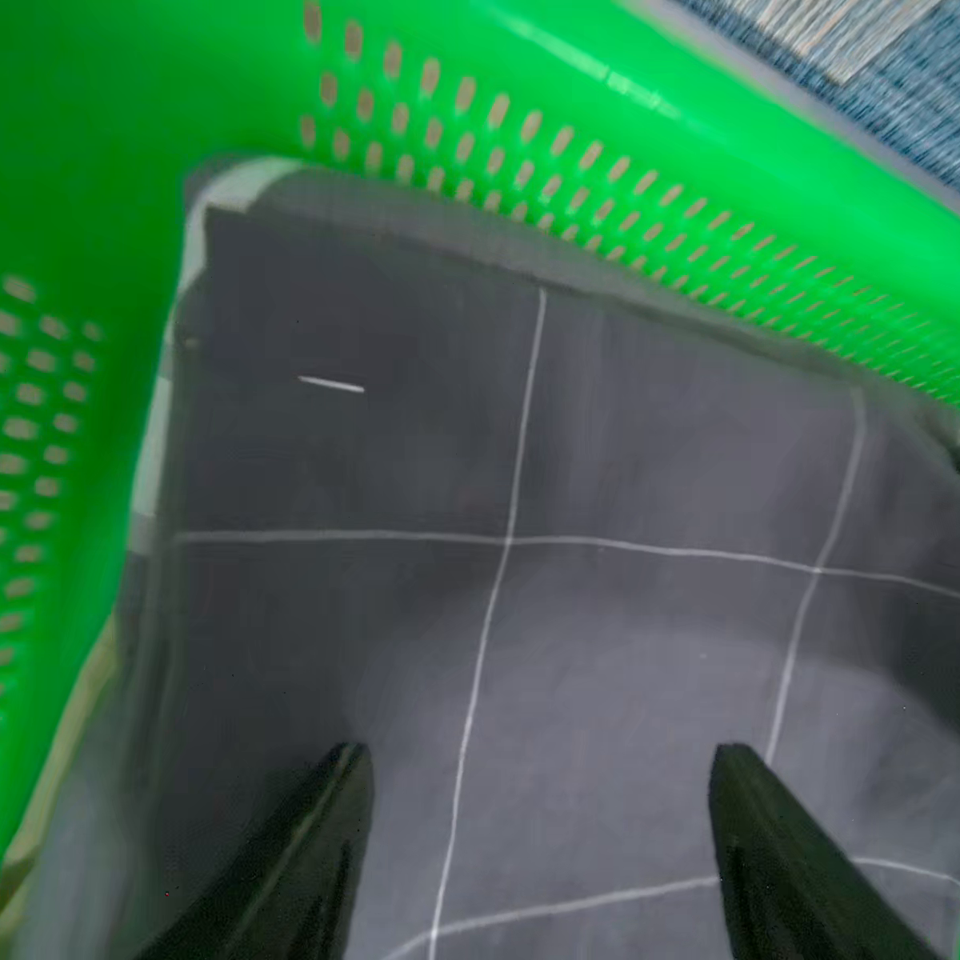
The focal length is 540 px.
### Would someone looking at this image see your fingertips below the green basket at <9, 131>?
yes

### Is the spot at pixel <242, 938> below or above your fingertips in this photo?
below

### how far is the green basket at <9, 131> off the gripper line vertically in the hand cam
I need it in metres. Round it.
up: 0.09m

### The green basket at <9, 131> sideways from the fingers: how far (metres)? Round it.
left: 0.09m

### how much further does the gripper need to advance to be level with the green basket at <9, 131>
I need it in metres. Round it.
0.04m

